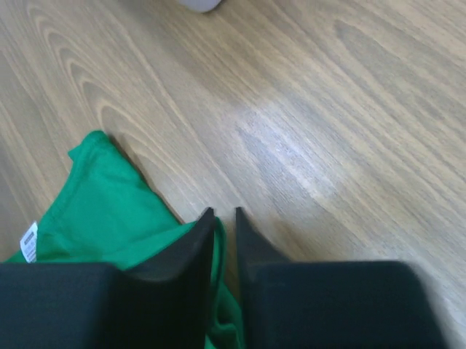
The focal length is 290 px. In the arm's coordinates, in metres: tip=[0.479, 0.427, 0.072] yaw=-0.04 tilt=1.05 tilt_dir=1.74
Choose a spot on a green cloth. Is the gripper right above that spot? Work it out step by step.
Green cloth: at (105, 217)
Going straight down, the gripper lands at: (251, 214)
Error right in the image ≈ -0.120 m
Error up in the image ≈ -0.002 m
Image right, in the arm's axes = (cos(yaw), sin(yaw)) = (cos(-0.04), sin(-0.04)) = (0.999, -0.040)
Image up, in the arm's axes = (-sin(yaw), cos(yaw)) = (0.040, 0.999)
Move = error right · image right + error up · image up = -0.120 · (0.999, -0.040) + (-0.002) · (0.040, 0.999) = (-0.120, 0.003) m
Target = tip + move = (0.479, 0.427) + (-0.120, 0.003) = (0.359, 0.430) m
Distance to move = √((-0.120)² + 0.003²) = 0.120 m
Lined up (within 0.02 m)? 0.120 ≥ 0.02, so no
